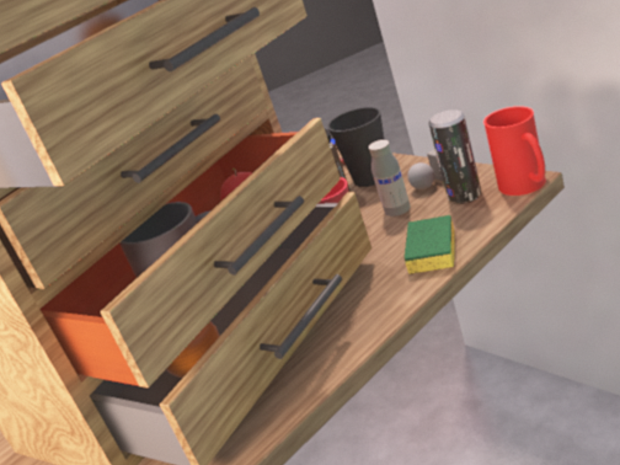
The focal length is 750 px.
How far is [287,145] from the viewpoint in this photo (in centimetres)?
91.3

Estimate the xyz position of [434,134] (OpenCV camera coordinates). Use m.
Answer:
(0.179, -0.141, 1.069)

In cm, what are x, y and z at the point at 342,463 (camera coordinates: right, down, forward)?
(7.5, 52.2, 172.1)

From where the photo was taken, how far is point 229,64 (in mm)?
775

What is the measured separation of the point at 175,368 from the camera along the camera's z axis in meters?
0.88

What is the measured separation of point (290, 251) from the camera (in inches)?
43.66

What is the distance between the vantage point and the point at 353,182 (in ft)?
4.21

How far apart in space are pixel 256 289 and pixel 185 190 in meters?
0.17

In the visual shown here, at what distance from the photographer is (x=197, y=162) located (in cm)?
89.0

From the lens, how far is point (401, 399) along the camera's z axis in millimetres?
1838

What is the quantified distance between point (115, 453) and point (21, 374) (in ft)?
0.42

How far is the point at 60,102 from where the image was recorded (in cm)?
60.8

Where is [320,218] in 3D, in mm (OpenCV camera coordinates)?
(15, -20, 1051)

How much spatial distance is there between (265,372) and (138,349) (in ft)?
0.59

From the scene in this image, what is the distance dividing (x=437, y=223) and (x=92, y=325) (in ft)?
1.66

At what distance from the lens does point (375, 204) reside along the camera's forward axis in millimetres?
1198
